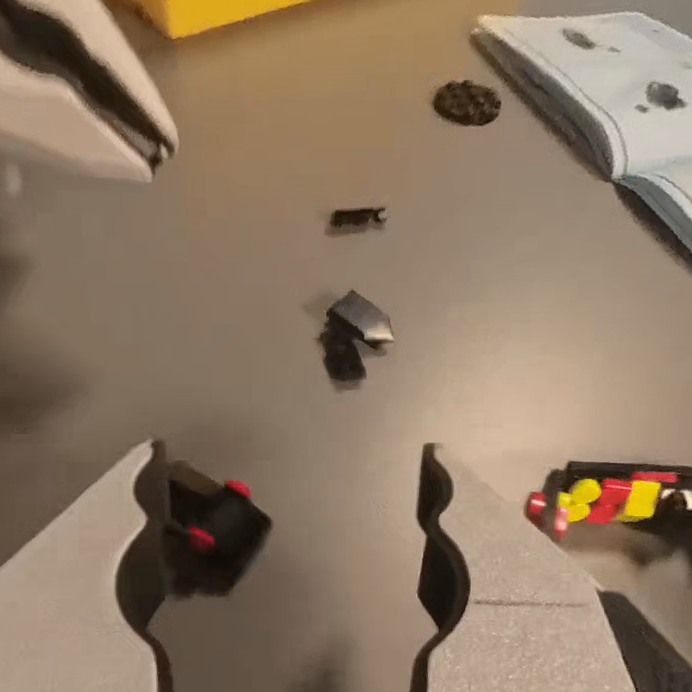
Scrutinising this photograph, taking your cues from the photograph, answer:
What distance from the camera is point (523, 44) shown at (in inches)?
14.80

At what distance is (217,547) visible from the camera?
161 mm

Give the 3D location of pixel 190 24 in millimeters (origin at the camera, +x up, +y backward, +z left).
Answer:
(150, -374, 83)

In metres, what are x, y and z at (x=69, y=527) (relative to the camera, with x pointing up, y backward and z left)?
(-0.030, -0.098, 0.046)

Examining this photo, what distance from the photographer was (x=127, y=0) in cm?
38.8

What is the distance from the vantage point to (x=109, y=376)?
0.699 feet

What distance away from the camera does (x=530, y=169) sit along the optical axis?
324mm

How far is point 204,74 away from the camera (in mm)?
353

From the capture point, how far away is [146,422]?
202 millimetres

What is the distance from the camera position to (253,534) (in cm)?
16.7

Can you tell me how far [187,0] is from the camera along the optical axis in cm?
36.5
